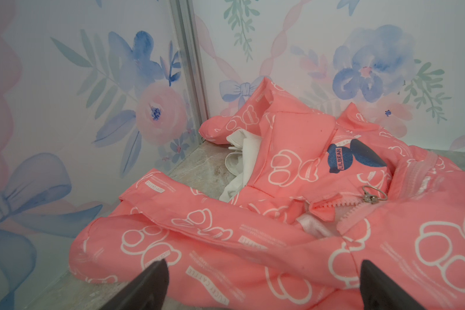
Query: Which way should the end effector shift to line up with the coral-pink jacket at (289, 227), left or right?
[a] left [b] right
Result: [b] right
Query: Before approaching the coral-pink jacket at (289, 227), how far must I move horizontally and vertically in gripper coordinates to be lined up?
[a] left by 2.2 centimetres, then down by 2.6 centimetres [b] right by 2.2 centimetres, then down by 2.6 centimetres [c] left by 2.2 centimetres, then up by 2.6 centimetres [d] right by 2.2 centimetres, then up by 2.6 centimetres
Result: [b] right by 2.2 centimetres, then down by 2.6 centimetres
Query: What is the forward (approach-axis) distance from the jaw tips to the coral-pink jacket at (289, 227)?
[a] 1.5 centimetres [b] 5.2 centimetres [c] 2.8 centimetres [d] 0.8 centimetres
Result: [b] 5.2 centimetres
